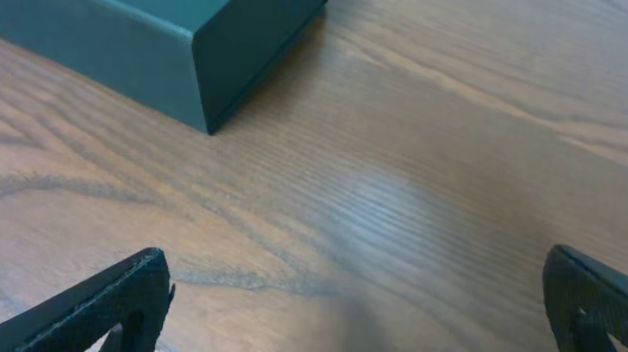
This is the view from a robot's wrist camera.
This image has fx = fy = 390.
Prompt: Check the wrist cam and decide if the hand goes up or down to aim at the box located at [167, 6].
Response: Up.

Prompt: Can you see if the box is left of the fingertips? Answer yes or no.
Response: Yes.

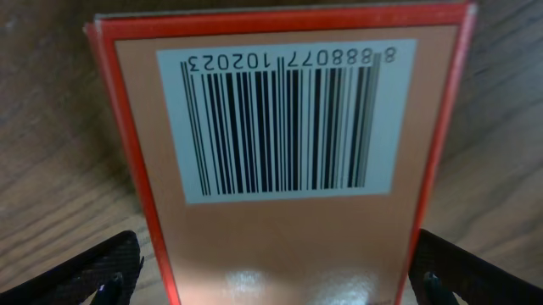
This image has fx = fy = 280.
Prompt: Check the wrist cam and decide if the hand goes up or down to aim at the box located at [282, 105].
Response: Up.

